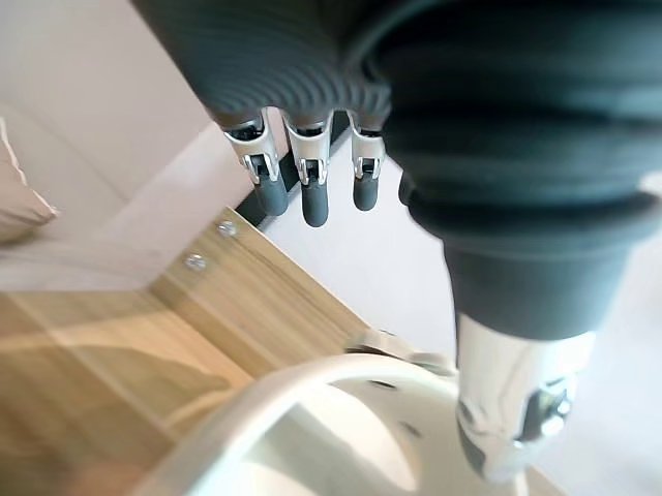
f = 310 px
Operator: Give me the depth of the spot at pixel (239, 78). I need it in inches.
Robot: Around 2.5 in.
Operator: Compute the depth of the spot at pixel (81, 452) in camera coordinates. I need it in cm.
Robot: Maybe 7.7 cm.
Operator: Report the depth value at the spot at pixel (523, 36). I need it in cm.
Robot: I'd estimate 3.9 cm.
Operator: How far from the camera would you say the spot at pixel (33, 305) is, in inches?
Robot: About 4.4 in from the camera.
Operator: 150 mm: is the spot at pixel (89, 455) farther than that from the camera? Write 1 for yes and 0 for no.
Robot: 0
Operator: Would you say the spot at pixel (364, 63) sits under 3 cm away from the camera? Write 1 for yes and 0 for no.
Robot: 0
